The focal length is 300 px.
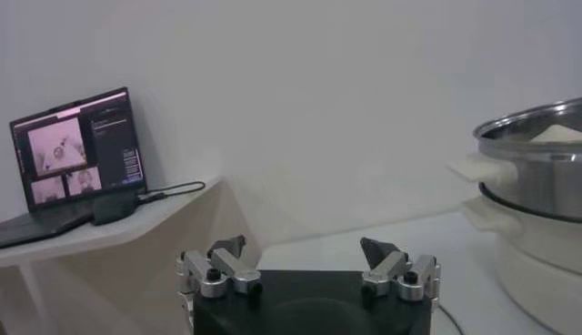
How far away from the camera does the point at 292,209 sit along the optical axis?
2.415 ft

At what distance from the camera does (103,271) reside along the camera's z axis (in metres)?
0.85

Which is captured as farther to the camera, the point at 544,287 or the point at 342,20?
the point at 342,20

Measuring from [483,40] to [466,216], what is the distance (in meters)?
0.43

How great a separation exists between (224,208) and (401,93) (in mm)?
502

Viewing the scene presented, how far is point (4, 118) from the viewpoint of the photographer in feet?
2.65

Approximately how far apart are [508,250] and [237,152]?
1.835 feet

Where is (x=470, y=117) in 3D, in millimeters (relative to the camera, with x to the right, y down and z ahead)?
(381, -109, 634)

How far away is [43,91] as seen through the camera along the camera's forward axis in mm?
777

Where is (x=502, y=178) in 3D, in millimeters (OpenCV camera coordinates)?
(221, 11, 313)

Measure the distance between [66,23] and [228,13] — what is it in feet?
1.38

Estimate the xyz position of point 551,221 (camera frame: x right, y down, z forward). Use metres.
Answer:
(0.247, 0.050, 0.283)

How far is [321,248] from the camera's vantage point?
26.15 inches

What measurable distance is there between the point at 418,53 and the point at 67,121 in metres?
0.85

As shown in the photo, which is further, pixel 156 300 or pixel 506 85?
pixel 156 300

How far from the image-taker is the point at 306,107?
0.68 metres

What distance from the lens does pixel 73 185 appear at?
0.75 m

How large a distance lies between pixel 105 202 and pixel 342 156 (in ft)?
1.57

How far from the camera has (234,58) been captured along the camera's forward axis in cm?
68.7

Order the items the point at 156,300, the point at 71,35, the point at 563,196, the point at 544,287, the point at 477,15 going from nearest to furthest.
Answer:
1. the point at 563,196
2. the point at 544,287
3. the point at 477,15
4. the point at 71,35
5. the point at 156,300

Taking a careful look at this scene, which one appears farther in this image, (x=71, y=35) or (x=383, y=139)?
(x=71, y=35)

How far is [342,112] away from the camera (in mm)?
672

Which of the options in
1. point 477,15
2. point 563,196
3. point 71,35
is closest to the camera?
point 563,196
